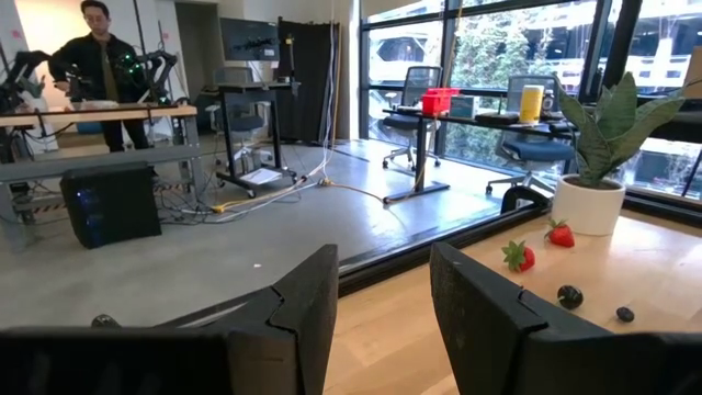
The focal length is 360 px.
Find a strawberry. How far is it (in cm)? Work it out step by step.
Pixel: (520, 258)
Endpoints: (506, 256), (534, 256)
Size in the image = 534 - 506 = 28 px
Real size ≈ 3.6 cm
Depth = focal length * real size / size in the image = 360 * 3.6 / 28 = 46.3 cm
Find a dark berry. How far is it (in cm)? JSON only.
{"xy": [572, 297], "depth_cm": 38.6}
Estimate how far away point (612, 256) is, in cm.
49.7
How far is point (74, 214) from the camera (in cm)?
218.0
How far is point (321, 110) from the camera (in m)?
4.55
